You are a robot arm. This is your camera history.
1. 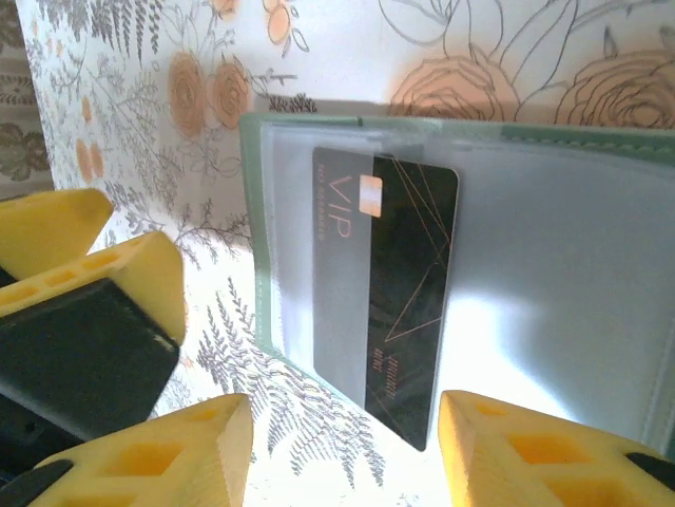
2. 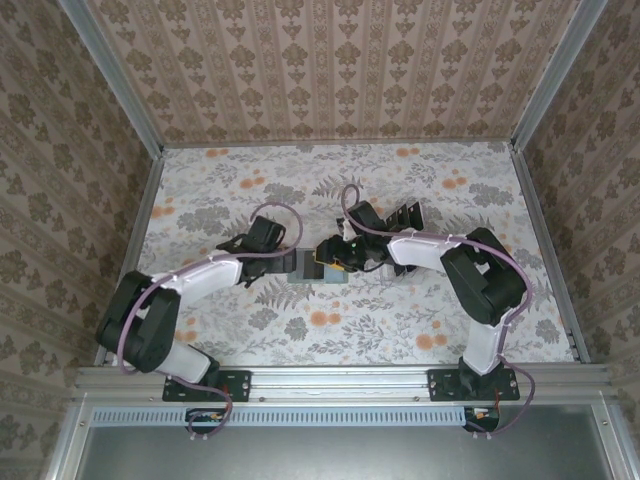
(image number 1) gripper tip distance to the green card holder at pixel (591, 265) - 6 centimetres
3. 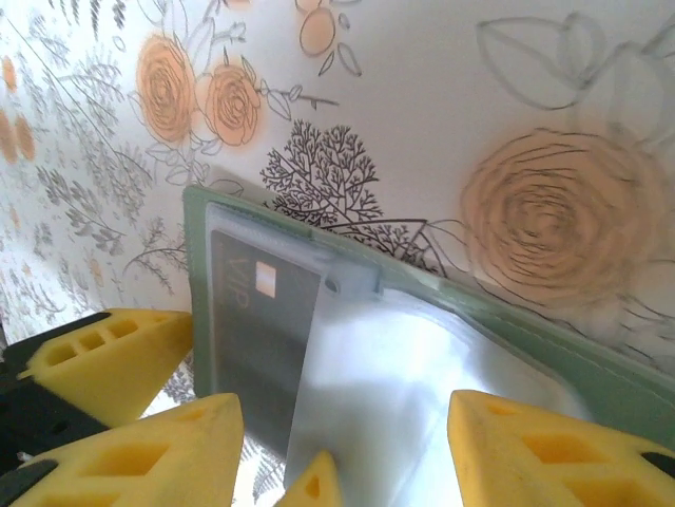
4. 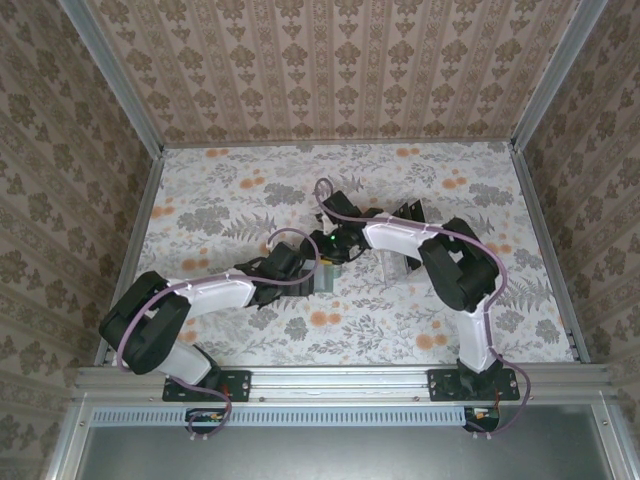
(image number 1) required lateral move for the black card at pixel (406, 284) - right
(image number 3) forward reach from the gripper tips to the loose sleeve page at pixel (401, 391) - 2 centimetres
